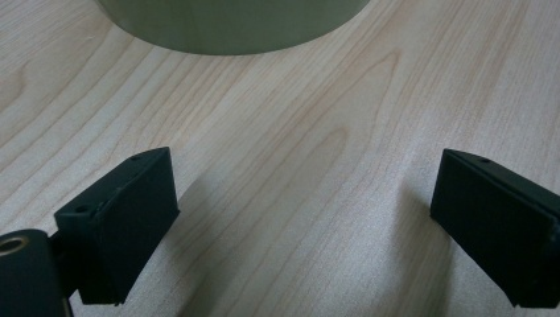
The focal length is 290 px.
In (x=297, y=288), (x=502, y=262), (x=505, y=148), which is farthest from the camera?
(x=505, y=148)

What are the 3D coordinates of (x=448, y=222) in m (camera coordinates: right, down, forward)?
(0.049, 0.019, 0.083)

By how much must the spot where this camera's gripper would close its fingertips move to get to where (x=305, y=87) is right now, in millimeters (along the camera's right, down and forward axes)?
(1, -37, 8)

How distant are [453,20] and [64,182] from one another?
0.183 m

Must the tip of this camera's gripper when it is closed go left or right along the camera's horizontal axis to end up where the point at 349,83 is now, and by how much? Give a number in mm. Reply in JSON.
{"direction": "right", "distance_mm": 20}

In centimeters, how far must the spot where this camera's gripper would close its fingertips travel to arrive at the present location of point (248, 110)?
3.5

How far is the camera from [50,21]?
137 mm

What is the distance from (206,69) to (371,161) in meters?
0.080

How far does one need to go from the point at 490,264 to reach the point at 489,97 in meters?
0.080

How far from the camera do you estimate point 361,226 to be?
0.316ft

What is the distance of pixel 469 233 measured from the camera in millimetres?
76

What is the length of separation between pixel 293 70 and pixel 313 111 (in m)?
0.023

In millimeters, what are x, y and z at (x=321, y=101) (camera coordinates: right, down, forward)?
(17, -24, 118)

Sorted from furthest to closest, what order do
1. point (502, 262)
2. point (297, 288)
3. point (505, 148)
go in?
1. point (505, 148)
2. point (297, 288)
3. point (502, 262)

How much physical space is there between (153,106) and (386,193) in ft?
0.317

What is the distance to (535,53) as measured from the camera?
0.426 ft

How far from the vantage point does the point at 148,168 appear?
0.074m

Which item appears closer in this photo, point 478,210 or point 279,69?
point 478,210

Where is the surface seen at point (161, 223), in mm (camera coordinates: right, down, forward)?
(-33, 18, 80)

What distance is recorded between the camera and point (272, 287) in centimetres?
8.8

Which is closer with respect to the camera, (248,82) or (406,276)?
(406,276)

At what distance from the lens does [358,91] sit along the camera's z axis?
120 millimetres

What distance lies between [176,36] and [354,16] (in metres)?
0.084

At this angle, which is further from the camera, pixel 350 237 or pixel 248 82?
pixel 248 82

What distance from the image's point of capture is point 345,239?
3.72 inches

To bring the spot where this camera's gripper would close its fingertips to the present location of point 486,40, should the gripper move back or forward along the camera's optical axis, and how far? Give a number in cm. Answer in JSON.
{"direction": "forward", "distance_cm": 2.0}

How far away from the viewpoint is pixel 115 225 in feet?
0.200
